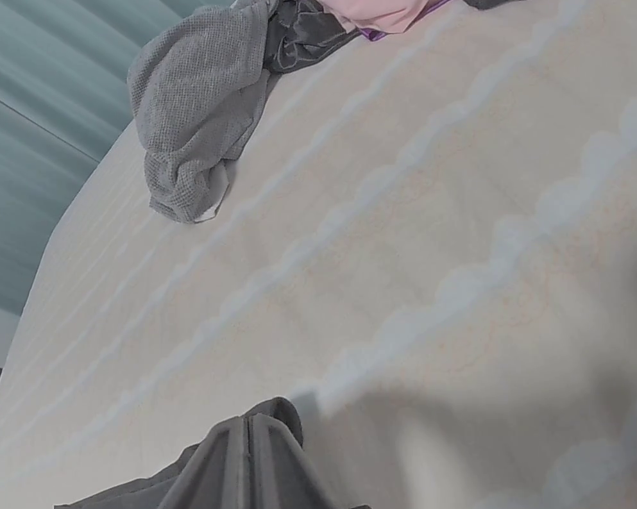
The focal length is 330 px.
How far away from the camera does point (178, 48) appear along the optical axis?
10.96 inches

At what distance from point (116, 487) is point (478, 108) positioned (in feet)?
1.12

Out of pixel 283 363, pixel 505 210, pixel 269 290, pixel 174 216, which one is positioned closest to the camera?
pixel 505 210

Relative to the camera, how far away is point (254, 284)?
0.670 feet

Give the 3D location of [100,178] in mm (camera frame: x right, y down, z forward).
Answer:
(-660, -239, 864)

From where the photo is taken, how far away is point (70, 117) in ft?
3.83

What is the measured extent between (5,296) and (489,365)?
9.092 feet

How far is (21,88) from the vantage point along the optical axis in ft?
3.23

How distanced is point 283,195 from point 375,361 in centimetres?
13.4

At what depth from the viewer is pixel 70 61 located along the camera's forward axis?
1013 millimetres

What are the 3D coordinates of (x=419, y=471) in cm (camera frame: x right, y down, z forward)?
(3.9, 7.6, 10.7)

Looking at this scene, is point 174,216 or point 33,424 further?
point 33,424

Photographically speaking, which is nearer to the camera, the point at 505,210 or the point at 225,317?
the point at 505,210

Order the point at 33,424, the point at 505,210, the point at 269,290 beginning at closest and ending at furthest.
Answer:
the point at 505,210, the point at 269,290, the point at 33,424

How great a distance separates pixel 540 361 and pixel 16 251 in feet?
7.75

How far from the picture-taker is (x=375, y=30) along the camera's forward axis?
0.822 ft

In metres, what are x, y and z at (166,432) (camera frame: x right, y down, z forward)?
(-0.095, 0.119, 0.187)

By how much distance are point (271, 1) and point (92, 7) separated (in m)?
1.23

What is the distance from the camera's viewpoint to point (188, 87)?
274 millimetres

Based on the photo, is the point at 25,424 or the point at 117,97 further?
the point at 117,97

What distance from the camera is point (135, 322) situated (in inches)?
11.03

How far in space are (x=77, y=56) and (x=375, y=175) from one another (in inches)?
59.92

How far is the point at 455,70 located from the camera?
183mm
